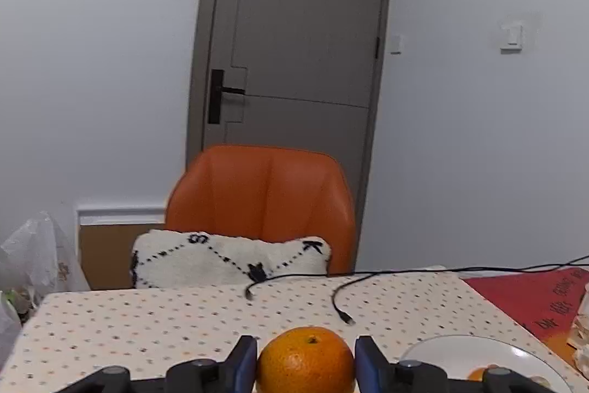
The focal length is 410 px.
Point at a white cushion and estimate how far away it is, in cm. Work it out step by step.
Location: (168, 259)
Edge pixels: (132, 259), (330, 255)
Apparent span = √((330 − 132)² + (259 − 255)²) = 198 px
True span ≈ 46.9 cm
Distance from the camera = focal length × true span / apparent span = 410 × 46.9 / 198 = 97.1 cm
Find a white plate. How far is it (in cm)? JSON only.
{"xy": [459, 356], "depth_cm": 45.3}
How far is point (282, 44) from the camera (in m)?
1.619
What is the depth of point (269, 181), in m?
1.045
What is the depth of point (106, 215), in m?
1.599
